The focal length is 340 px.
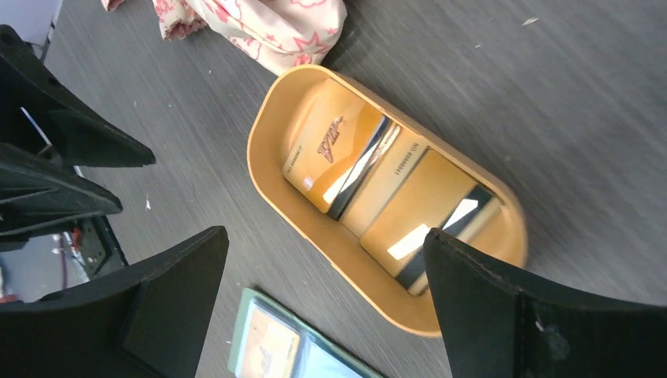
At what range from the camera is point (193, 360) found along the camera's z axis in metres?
0.114

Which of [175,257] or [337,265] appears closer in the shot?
[175,257]

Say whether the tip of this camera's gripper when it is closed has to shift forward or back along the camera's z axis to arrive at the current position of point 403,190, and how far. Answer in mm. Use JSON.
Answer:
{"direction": "forward", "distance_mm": 76}

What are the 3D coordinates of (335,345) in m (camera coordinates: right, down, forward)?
(0.005, 0.126, 0.281)

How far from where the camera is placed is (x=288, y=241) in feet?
0.978

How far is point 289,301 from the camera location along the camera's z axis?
306 millimetres

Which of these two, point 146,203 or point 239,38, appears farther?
point 146,203

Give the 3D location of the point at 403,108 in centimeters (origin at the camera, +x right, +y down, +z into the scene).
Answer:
(5.0, -5.7, 22.9)

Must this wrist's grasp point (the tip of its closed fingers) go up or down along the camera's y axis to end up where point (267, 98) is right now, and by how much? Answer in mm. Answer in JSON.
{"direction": "up", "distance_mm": 83}

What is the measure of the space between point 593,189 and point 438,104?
97 mm

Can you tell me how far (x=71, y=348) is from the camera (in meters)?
0.060

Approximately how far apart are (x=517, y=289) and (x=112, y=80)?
1.625 feet

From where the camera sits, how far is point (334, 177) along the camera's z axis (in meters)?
0.247

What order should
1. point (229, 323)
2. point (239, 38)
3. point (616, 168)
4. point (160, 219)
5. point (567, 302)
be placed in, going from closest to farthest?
point (567, 302), point (616, 168), point (239, 38), point (229, 323), point (160, 219)

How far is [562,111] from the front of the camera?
0.599 feet

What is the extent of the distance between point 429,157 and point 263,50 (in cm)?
14.1

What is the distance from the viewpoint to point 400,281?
0.767 ft

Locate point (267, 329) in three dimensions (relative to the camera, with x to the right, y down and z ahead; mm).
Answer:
(-57, 124, 308)

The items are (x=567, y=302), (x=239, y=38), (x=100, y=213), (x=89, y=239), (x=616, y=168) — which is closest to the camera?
(x=567, y=302)

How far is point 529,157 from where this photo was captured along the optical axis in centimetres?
19.4

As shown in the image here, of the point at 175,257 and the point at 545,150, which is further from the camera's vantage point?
the point at 545,150

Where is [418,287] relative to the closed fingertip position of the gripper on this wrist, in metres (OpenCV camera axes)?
(0.062, 0.045, 0.078)

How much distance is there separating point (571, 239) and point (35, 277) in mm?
849

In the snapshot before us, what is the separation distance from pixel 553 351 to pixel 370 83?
0.207 meters

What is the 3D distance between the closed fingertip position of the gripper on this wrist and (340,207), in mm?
102

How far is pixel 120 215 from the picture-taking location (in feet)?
1.481

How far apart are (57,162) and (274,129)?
0.545 feet
